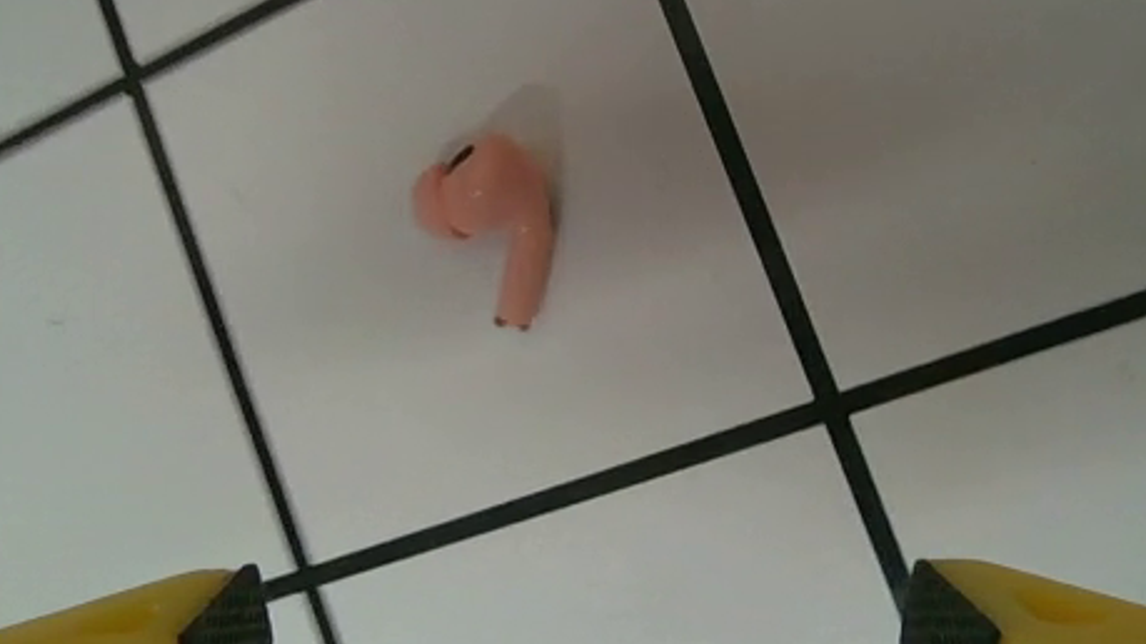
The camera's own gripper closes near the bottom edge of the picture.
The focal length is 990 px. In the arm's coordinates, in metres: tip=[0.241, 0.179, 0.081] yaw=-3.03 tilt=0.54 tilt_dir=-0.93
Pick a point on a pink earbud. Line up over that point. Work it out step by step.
Pink earbud: at (493, 188)
Where the gripper would land: (707, 464)
Offset right in the image ≈ -0.030 m
Offset up in the image ≈ 0.046 m
Image right, in the arm's axes = (cos(yaw), sin(yaw)) = (cos(-3.03), sin(-3.03)) = (-0.994, -0.111)
Image up, in the arm's axes = (-sin(yaw), cos(yaw)) = (0.111, -0.994)
Move = offset right * image right + offset up * image up = -0.030 * (-0.994, -0.111) + 0.046 * (0.111, -0.994) = (0.035, -0.042) m
Target = tip + move = (0.241, 0.179) + (0.035, -0.042) = (0.276, 0.137) m
Distance to move = sqrt(0.035^2 + (-0.042)^2) = 0.055 m
Lined up before moving (within 0.02 m)? 0.055 >= 0.02, so no
